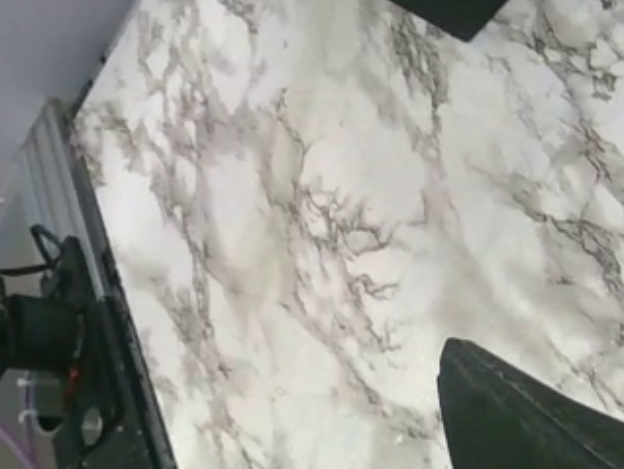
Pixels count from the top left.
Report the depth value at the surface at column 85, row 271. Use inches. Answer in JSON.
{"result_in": 26.2}

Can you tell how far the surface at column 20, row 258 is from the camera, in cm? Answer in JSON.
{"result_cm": 79.1}

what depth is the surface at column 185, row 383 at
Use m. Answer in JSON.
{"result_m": 0.528}

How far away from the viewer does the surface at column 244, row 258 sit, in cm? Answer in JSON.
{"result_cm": 50.6}

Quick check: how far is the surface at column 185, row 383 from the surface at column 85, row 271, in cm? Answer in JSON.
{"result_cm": 19.1}

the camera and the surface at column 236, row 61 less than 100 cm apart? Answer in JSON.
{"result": true}

